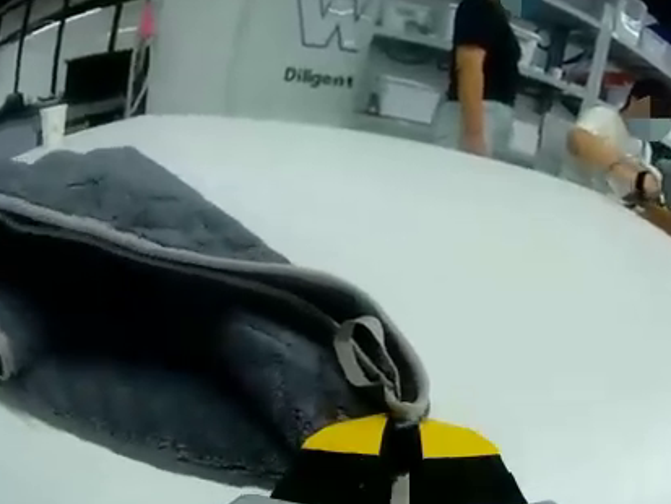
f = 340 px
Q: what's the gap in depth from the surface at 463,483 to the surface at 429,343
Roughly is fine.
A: 12 cm
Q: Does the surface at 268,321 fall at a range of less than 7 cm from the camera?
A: no
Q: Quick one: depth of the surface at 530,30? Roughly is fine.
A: 202 cm
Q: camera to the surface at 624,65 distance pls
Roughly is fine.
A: 182 cm
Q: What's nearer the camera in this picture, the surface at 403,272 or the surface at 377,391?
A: the surface at 377,391
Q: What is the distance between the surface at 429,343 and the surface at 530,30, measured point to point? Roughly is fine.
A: 301 cm
